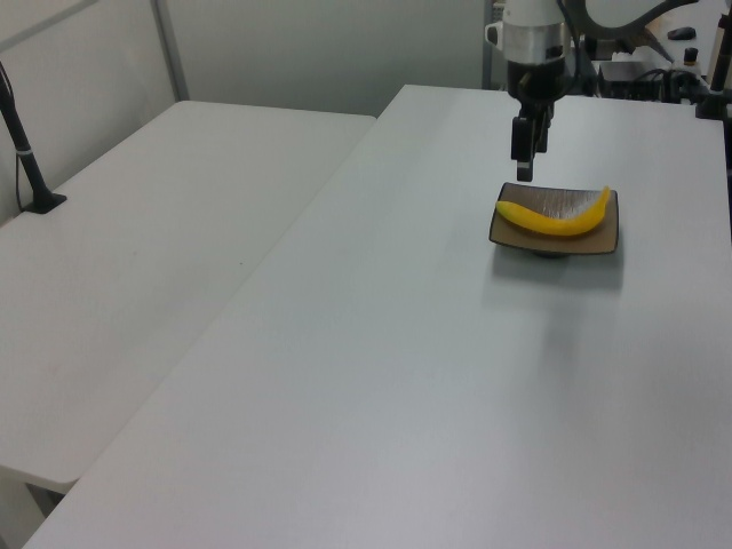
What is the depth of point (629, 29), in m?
0.781
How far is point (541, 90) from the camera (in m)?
0.932
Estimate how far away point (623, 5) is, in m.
0.756
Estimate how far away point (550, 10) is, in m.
0.867
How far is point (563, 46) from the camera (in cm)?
90.0
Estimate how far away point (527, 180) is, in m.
0.995
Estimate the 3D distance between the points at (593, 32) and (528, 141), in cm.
17.9
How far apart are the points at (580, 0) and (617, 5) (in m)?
0.040
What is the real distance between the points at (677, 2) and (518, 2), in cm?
19.2
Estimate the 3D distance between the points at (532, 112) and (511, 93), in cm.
3.9
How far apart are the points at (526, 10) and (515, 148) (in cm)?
17.7
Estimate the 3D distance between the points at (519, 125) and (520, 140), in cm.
2.1
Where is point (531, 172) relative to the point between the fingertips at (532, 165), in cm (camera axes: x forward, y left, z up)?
-4.8, 1.3, -1.7
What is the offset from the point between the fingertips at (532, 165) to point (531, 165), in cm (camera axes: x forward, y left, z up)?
-5.5, 1.5, -0.9
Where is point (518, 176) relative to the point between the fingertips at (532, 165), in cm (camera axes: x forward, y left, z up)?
-4.3, 3.0, -2.3
